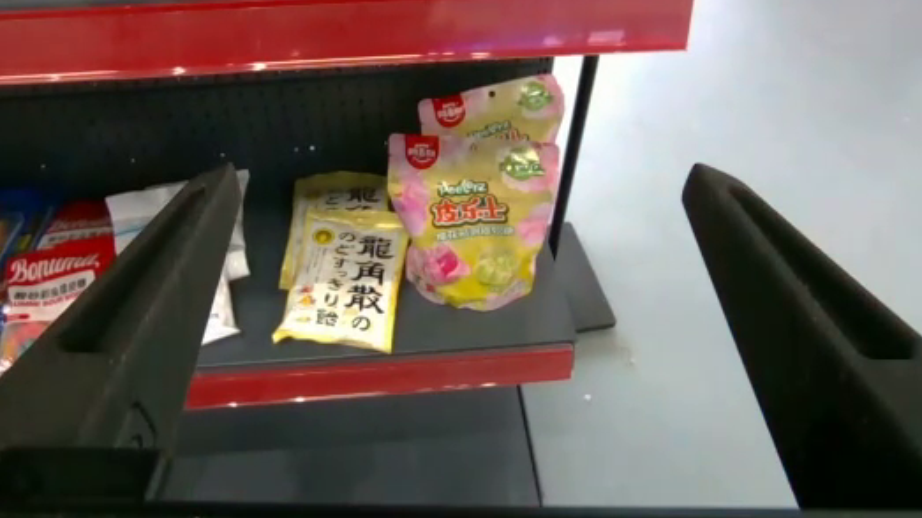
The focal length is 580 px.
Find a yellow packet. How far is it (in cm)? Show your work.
Pixel: (355, 240)
Endpoints: (298, 271), (399, 287)
Size in pixels = sqrt((399 - 298)^2 + (287 - 271)^2) = 102 px
Real size: about 11.9 cm
Depth = focal length * real size / size in pixels = 580 * 11.9 / 102 = 67.7 cm
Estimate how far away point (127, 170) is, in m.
0.786
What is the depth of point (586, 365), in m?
1.157
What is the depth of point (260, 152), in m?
0.780
